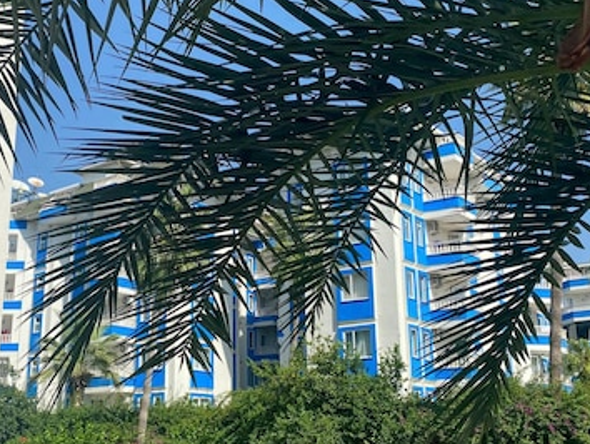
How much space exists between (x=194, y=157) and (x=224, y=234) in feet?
1.77

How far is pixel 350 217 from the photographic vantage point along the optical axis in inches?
163

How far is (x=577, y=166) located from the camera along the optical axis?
12.7 ft

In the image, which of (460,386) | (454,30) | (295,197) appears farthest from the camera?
(460,386)

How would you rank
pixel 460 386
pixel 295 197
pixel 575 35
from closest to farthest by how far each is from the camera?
pixel 575 35 < pixel 295 197 < pixel 460 386

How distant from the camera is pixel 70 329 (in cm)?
338

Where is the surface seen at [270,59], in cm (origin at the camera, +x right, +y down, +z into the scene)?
(-9, -62, 306)

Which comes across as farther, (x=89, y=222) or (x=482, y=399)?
(x=482, y=399)

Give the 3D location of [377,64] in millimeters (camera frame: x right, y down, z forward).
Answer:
(305, -590, 3064)

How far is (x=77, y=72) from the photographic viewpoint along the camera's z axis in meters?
2.68

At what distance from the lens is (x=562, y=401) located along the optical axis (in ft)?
43.5

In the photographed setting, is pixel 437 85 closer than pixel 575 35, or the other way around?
pixel 575 35

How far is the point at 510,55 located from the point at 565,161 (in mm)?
1098

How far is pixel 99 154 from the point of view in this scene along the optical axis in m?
3.08

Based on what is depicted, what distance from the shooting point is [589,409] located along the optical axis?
1317cm

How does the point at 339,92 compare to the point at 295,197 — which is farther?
the point at 295,197

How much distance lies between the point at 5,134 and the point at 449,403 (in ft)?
8.86

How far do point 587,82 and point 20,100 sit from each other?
2.29 m

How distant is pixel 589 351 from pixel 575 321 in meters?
22.2

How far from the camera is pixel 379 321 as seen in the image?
1123 inches

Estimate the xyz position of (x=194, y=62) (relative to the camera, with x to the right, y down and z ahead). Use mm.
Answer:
(-390, -614, 3082)

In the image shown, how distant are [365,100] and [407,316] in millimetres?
25627

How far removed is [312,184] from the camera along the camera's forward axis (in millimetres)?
3471
